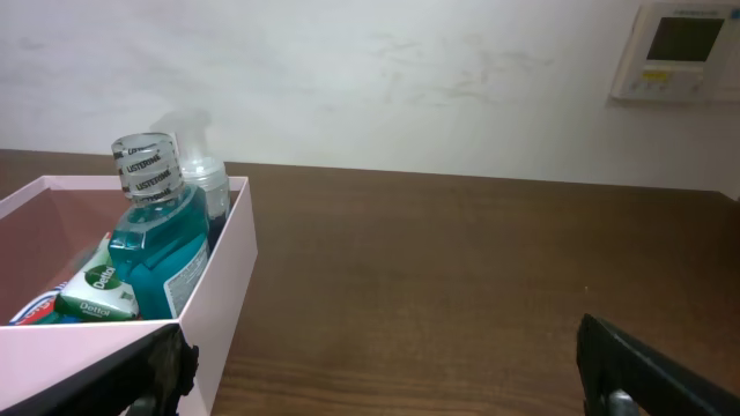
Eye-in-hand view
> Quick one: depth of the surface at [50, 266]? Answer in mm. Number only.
361
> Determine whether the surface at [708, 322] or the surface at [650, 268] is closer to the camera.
surface at [708, 322]
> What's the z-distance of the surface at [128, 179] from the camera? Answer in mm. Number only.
205
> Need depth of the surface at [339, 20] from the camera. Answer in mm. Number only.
528
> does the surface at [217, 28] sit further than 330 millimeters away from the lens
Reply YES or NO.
YES.
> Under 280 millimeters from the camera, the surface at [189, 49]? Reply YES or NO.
NO.
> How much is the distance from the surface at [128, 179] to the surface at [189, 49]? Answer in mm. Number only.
438
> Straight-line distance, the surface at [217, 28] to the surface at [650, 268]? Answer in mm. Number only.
641
